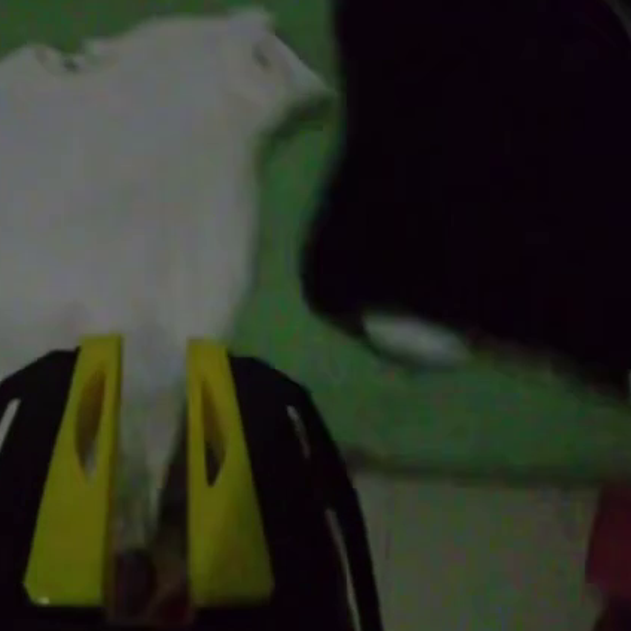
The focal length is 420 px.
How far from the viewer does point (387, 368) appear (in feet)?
1.131

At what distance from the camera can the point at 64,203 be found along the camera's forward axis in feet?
1.194

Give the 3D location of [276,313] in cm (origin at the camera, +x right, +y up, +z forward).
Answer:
(-3.2, 0.2, 34.8)

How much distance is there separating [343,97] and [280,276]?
0.214 m

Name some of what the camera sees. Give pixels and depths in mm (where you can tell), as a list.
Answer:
- black garment (484,152)
- white short sleeve (82,226): 357 mm

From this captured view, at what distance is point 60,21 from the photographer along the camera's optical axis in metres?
0.514

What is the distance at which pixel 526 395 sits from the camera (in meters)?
0.348

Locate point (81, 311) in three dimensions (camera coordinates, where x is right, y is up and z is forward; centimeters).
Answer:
(-20.3, 0.7, 32.7)

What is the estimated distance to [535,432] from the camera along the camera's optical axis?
33.9cm

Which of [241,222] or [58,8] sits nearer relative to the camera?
[241,222]

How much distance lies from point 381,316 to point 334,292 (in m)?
0.041

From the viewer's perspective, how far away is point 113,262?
34.8 cm

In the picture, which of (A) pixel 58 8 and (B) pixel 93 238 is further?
(A) pixel 58 8

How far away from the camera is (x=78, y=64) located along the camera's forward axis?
0.439 m

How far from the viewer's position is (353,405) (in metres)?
0.342

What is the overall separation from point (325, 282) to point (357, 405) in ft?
0.332

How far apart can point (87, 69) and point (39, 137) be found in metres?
0.120
